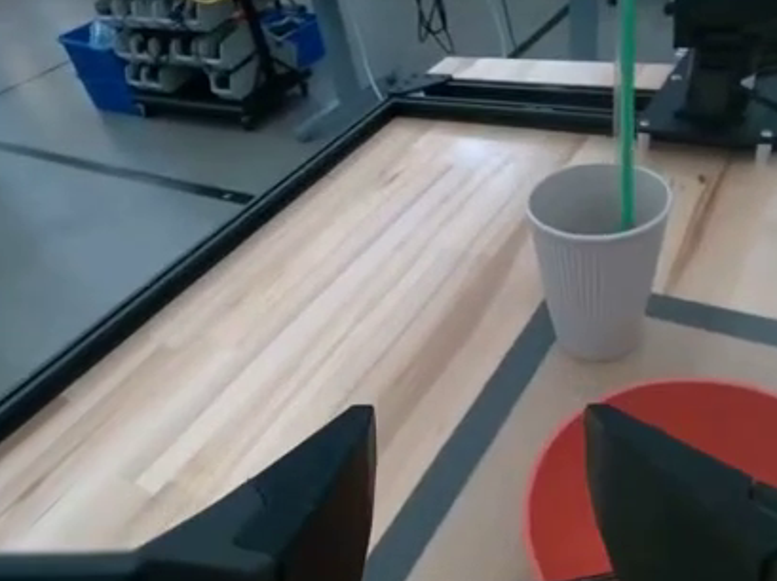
### What is the real-world size of the white paper cup at its longest, in meters? No need to be exact.
0.12m.

### Tell me the distance from the viewpoint to the green straw. Give it in meters. No need to be exact.
0.35m.

### How wide does the white paper cup measure, in meters? No need to be exact.
0.07m.

### Find the distance between the white paper cup and the camera. Give it in meters. No need to be exact.
0.34m.

